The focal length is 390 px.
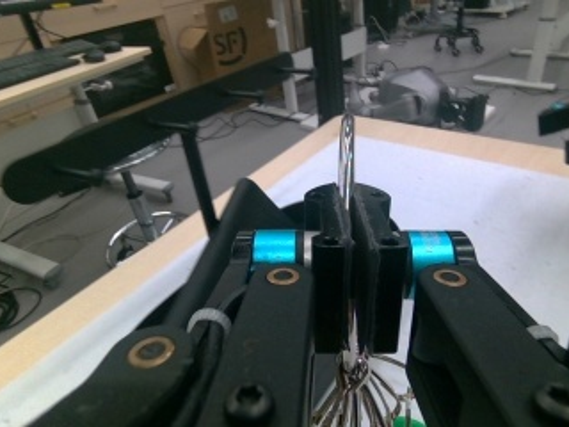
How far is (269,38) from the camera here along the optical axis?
2.538 meters

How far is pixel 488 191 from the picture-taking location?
17.76 inches

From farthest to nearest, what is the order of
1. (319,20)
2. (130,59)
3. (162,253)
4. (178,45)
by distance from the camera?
(178,45) > (130,59) > (319,20) > (162,253)

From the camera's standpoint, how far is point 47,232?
1.711 m

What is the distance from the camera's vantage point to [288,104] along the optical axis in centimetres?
237.0

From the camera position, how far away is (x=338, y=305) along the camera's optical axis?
0.280 feet

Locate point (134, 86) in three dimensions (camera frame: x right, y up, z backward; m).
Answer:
(-0.988, 0.841, -2.612)

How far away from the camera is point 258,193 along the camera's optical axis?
1.251 ft

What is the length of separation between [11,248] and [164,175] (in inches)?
28.37

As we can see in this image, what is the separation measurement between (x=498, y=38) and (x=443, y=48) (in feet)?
1.814

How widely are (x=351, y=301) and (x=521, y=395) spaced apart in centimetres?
4.6

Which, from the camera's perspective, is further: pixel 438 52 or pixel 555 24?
pixel 438 52

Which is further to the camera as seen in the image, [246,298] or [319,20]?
[319,20]

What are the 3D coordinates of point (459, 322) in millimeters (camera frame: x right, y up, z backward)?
(27, -17, -58)

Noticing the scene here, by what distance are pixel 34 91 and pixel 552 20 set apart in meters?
2.558

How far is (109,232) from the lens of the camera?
1642 millimetres

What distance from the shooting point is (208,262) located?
0.964ft
